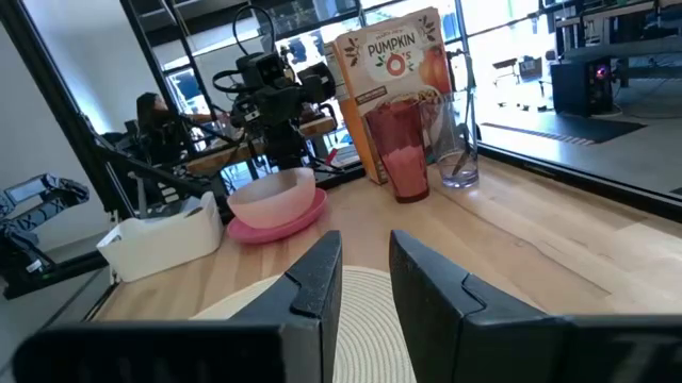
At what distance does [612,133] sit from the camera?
258.5cm

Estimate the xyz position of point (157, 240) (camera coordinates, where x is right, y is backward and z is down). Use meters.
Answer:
(-0.313, -0.592, 0.085)

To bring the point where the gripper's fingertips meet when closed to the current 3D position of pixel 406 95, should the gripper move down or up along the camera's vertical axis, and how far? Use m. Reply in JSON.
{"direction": "up", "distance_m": 0.203}

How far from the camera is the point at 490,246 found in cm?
40.4

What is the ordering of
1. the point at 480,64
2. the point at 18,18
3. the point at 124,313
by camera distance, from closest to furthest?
1. the point at 124,313
2. the point at 18,18
3. the point at 480,64

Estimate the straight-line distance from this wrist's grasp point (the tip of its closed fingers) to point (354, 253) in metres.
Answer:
0.38

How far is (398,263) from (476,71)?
16.777 ft

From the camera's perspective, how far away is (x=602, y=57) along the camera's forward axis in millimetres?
2879

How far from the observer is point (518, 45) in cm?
422.4

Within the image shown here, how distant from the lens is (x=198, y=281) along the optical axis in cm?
54.1

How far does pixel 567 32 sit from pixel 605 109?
95.6 cm

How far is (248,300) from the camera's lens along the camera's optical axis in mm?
445

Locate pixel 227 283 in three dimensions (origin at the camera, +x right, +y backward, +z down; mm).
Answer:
(-165, -509, 136)

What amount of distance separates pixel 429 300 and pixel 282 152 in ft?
2.18

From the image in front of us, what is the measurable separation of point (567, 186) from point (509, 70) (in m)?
4.61

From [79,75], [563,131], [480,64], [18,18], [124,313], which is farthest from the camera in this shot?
[480,64]

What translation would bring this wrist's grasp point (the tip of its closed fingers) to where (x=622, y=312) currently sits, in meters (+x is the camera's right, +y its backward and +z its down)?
(0.216, -0.163, 0.078)

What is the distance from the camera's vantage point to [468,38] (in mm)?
4463

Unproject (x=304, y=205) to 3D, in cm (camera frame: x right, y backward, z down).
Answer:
(-6.0, -60.1, 2.4)

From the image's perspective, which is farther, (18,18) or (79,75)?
(79,75)

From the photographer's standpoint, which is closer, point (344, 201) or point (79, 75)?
point (344, 201)

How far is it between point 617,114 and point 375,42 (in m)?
3.25

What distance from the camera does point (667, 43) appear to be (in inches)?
96.80

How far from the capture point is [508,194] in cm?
50.8

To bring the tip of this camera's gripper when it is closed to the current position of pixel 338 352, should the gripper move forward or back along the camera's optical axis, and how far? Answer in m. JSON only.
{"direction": "forward", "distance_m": 0.208}

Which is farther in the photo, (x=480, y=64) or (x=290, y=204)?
(x=480, y=64)

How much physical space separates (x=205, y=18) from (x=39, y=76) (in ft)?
11.49
